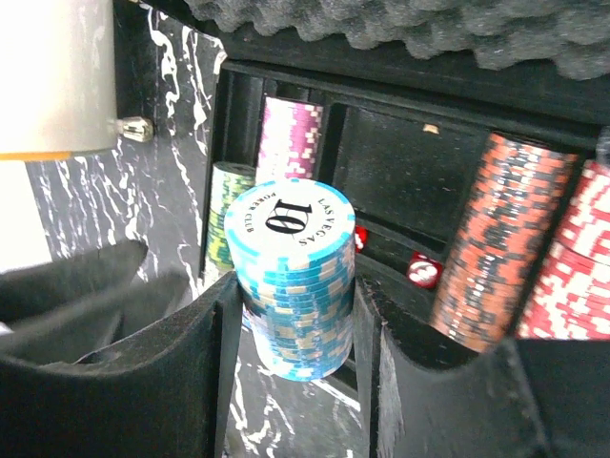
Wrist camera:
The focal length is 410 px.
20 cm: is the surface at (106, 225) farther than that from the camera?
Yes
